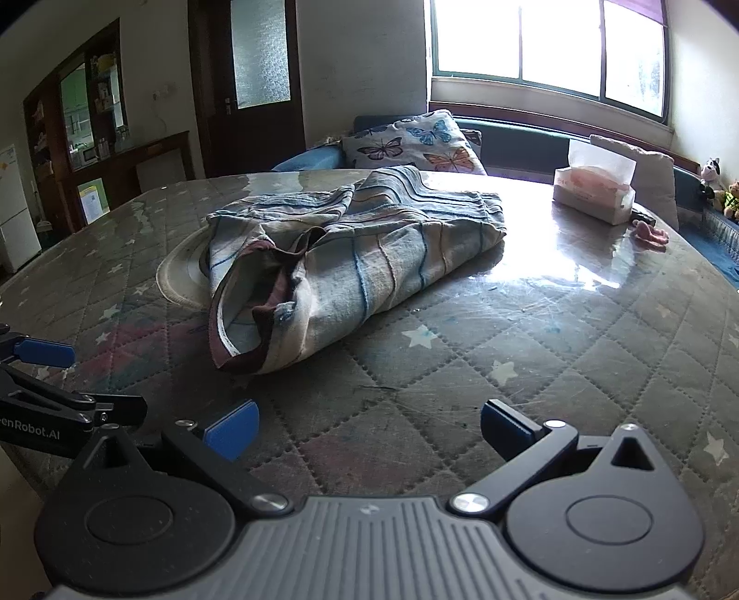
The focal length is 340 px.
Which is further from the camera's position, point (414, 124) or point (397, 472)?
point (414, 124)

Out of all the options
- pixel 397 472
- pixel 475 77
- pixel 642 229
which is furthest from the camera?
pixel 475 77

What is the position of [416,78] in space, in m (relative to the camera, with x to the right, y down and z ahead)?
(0.276, -1.389, 1.605)

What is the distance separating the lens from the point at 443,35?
1.873 meters

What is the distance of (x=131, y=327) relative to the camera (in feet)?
0.808

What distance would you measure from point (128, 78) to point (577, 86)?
3577 millimetres

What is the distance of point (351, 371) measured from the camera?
0.664ft

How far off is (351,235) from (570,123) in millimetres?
2321

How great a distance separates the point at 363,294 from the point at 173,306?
0.176 m

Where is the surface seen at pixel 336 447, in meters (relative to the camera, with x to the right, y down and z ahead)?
(-0.016, 0.062, 0.161)

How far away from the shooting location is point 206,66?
70.26 inches

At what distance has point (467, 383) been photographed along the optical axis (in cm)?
19.0

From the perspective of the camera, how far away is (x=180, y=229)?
43.1 cm

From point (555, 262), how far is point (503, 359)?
16.5 centimetres

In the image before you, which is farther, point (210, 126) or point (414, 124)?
point (210, 126)

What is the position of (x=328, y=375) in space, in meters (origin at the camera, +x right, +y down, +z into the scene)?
(-0.024, 0.032, 0.199)

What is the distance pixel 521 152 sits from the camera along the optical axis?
1.577 m

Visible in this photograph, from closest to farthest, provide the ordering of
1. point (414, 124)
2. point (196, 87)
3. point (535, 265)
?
point (535, 265) → point (414, 124) → point (196, 87)

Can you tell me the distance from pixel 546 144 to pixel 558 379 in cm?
185.8

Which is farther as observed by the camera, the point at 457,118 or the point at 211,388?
the point at 457,118

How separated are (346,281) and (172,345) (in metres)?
0.138

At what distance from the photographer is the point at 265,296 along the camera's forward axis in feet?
0.845

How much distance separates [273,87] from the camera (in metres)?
2.033
